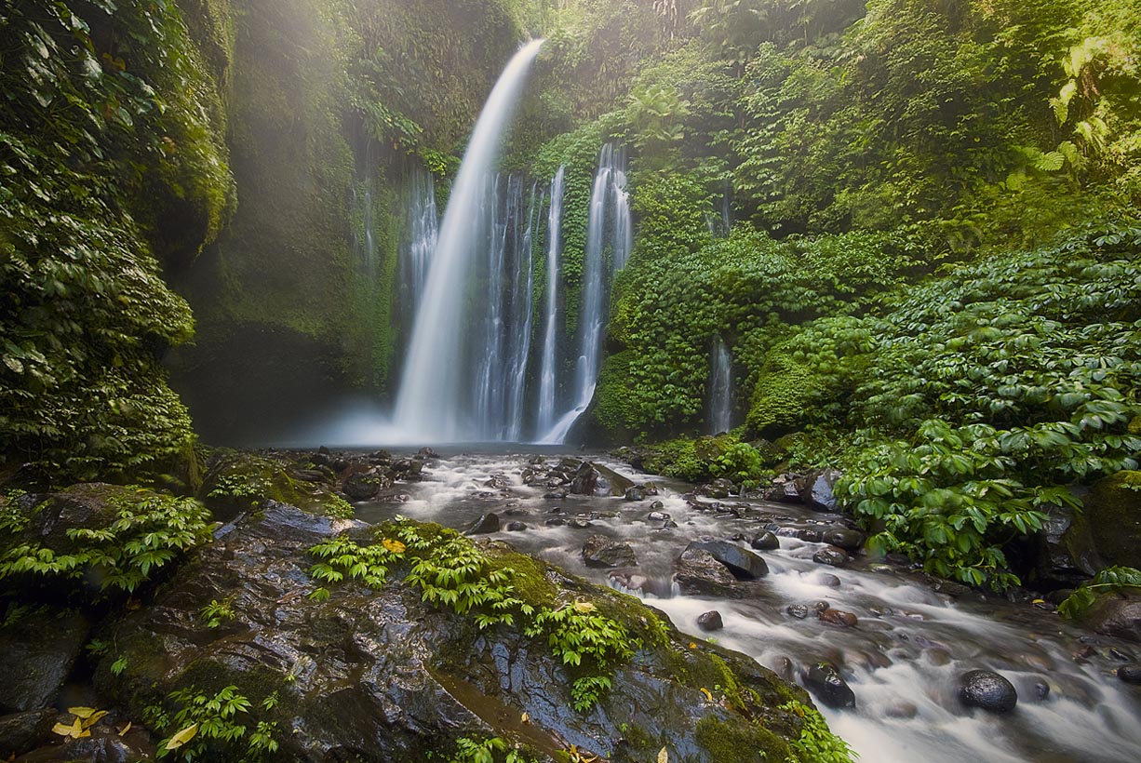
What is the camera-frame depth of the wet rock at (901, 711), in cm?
273.8
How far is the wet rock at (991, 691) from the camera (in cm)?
277.0
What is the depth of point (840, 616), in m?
3.613
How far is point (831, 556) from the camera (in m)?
4.719
